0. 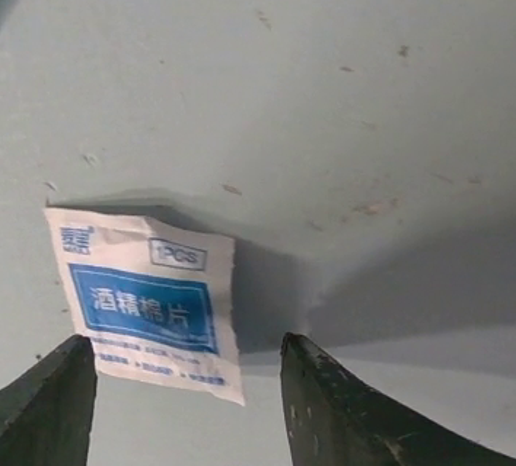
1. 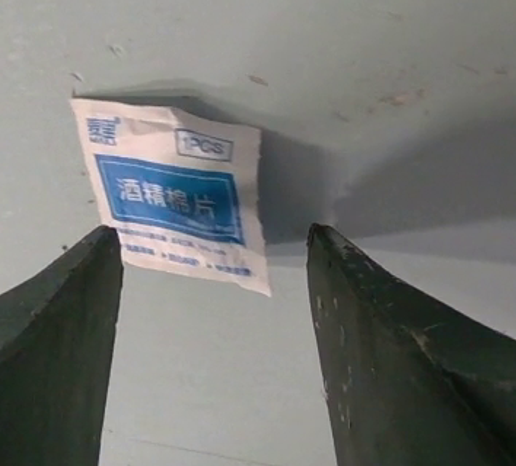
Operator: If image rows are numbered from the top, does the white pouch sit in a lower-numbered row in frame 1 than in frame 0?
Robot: Yes.
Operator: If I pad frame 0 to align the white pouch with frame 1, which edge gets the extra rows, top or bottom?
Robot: Bottom.
